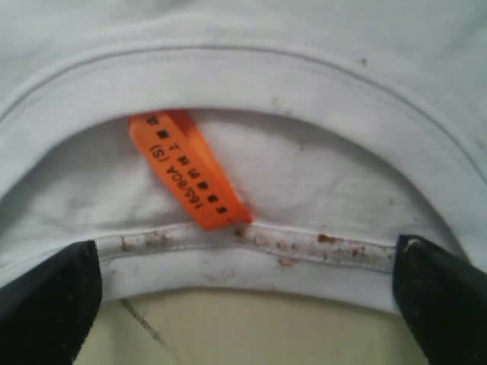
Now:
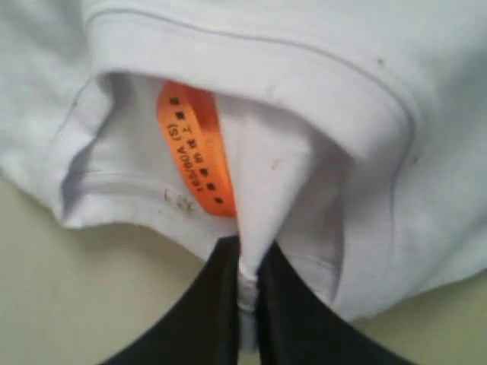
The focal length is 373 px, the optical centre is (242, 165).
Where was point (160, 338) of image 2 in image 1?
on the gripper
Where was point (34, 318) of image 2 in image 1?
out of view
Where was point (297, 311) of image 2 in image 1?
on the gripper
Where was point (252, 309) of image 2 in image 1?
on the gripper
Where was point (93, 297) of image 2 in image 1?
out of view
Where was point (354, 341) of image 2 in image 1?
on the gripper
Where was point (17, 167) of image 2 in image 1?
out of view
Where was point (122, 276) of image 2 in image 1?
out of view
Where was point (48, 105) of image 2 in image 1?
out of view
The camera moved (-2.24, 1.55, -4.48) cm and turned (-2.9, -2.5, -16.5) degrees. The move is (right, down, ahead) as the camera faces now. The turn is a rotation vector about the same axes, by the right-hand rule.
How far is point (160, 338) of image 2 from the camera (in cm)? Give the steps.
Same point in image 1: it moves with the camera, so can't triangulate
Depth ≈ 6.7 cm
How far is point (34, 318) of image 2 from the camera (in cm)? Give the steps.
Same point in image 1: out of view, so can't triangulate
Depth ≈ 24.0 cm
